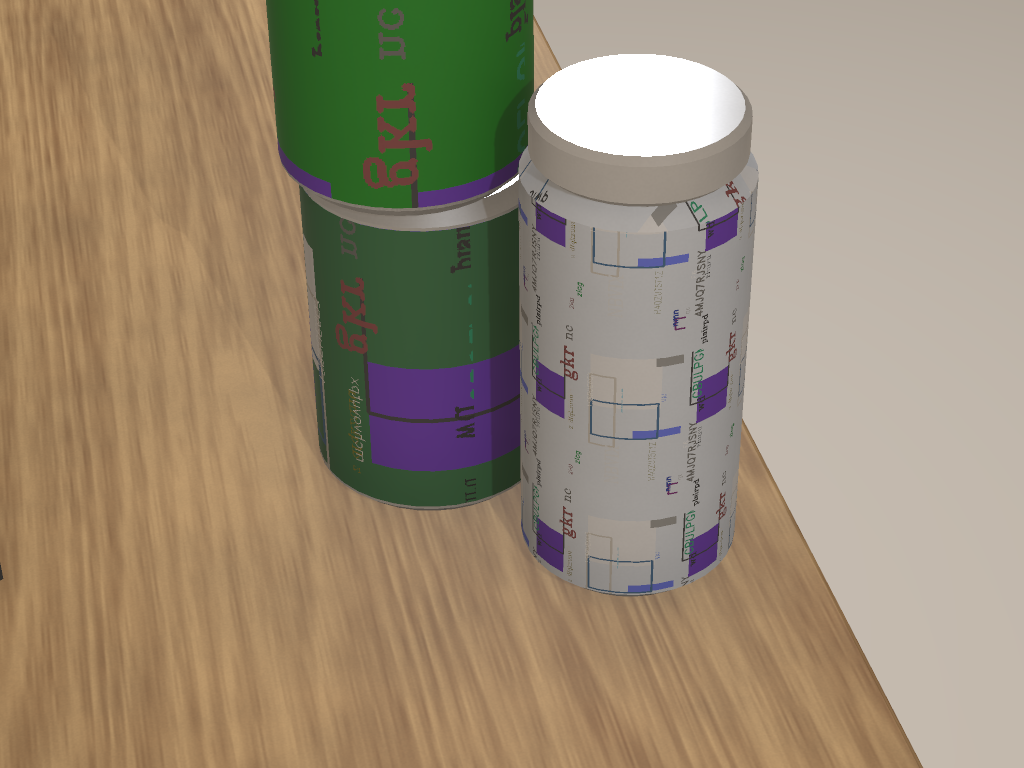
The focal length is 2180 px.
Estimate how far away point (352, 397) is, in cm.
65.5
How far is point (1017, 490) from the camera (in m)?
1.902
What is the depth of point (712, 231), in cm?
56.8
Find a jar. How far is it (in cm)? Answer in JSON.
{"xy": [634, 320], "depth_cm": 57.8}
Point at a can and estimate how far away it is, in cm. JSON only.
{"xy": [417, 349], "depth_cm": 63.6}
